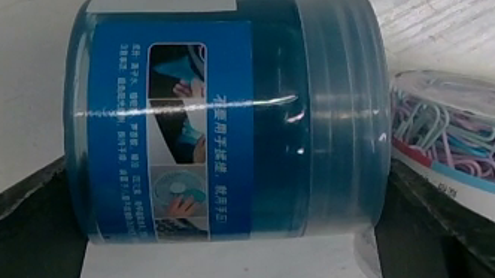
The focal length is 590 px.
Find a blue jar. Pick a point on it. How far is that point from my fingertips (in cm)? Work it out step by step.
Where the fingertips would meet: pixel (233, 170), depth ≈ 14.9 cm
Blue jar: pixel (227, 114), depth ≈ 12.4 cm
Forward = object depth - fingertip depth = 12.4 - 14.9 = -2.5 cm
Right of the fingertips ≈ 0.0 cm
Down from the fingertips ≈ -1.5 cm
Straight-line distance = √(forward² + right² + down²) = √((-2.5)² + 0.0² + (-1.5)²) = 2.9 cm
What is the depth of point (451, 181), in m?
0.144
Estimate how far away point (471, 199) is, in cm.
14.3
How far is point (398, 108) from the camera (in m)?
0.155
